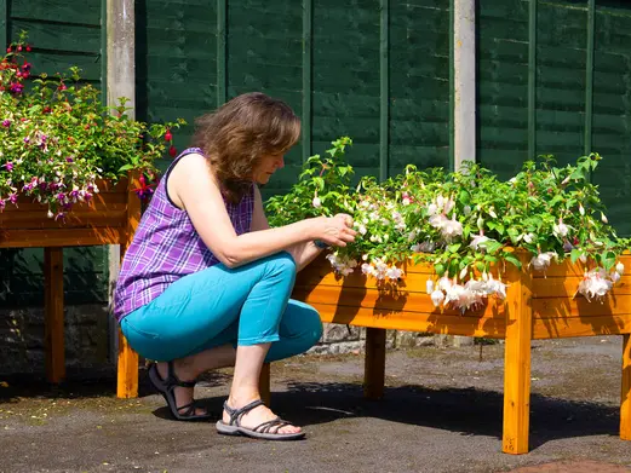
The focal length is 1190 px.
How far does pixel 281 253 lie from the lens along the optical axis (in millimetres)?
4548

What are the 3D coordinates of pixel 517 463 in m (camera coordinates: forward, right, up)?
(4.12, 0.70, -0.79)

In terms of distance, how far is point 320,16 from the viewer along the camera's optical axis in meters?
7.70

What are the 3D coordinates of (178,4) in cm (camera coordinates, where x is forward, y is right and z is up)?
(707, -82, 138)

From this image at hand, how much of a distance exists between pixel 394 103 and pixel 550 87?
157 centimetres

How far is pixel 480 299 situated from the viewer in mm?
4253

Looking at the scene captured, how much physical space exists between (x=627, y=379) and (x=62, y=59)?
3633 mm

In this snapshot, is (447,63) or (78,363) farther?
(447,63)

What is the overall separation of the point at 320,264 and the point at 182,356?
26.7 inches

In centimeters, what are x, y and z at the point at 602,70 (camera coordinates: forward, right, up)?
(939, 228, 132)

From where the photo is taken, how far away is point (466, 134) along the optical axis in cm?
836

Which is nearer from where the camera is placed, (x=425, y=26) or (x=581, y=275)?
(x=581, y=275)

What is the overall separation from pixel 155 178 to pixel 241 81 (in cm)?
181

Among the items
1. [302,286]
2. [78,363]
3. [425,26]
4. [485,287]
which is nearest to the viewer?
[485,287]

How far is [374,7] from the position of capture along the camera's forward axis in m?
7.97

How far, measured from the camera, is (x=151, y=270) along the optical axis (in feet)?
15.2

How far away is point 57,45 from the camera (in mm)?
6605

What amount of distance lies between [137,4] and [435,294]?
11.2ft

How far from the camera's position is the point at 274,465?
4.04 m

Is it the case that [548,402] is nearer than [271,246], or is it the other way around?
[271,246]

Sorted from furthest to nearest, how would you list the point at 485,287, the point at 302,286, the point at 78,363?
the point at 78,363, the point at 302,286, the point at 485,287

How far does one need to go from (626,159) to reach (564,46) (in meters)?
1.15

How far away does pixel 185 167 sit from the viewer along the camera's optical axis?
4.55 metres
